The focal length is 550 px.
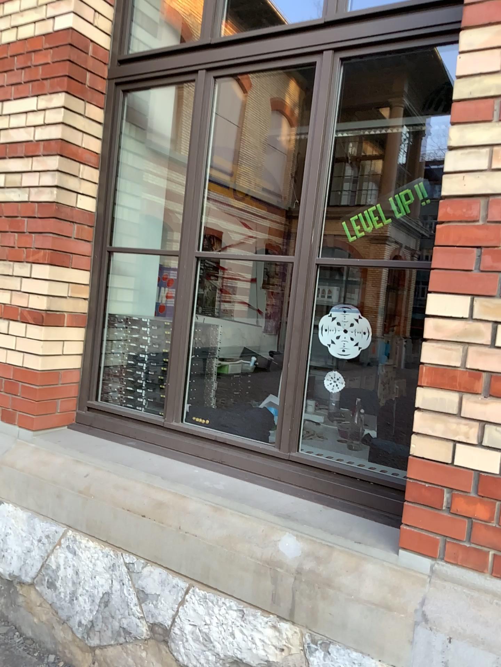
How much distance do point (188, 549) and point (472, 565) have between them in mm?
944

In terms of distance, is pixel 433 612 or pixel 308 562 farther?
pixel 308 562

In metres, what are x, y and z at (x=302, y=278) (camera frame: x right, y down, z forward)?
(0.21, -0.18, 2.15)

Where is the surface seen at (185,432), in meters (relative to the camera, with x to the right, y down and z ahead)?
(-0.28, 0.46, 2.42)

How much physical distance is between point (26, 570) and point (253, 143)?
148 inches

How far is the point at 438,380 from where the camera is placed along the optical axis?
1622 mm

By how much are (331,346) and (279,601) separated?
921 millimetres

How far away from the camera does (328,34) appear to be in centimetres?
206

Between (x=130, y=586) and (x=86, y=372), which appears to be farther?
(x=86, y=372)

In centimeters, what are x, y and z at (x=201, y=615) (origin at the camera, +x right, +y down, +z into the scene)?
(-17, 100, 191)

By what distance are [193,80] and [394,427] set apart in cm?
212

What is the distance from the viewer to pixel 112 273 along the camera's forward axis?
300cm

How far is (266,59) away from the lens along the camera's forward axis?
2254mm

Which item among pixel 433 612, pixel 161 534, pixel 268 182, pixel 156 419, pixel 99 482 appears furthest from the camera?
pixel 268 182

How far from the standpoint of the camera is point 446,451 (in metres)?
1.61

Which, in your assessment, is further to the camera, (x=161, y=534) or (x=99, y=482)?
(x=99, y=482)

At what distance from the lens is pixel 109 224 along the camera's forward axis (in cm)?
271

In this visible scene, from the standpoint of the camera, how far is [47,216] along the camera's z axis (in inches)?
101

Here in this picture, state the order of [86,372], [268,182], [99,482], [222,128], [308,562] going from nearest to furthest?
[308,562] → [99,482] → [86,372] → [222,128] → [268,182]

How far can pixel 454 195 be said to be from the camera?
5.30 feet

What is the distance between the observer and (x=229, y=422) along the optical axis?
7.86ft

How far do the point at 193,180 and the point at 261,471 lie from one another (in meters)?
1.25

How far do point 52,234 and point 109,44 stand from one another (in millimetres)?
919
